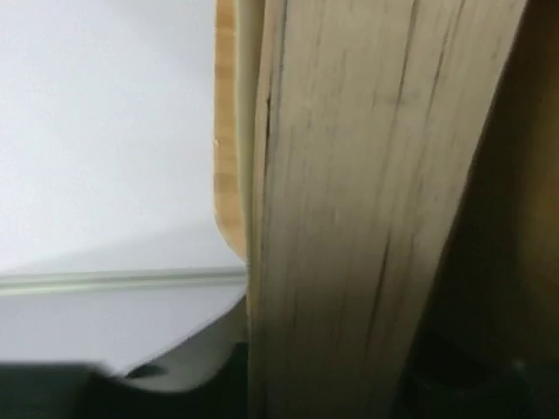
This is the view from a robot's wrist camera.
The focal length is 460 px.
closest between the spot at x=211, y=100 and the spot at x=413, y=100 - The spot at x=413, y=100.
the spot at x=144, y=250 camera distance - 85.3 centimetres.
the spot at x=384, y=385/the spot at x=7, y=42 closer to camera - The spot at x=384, y=385.
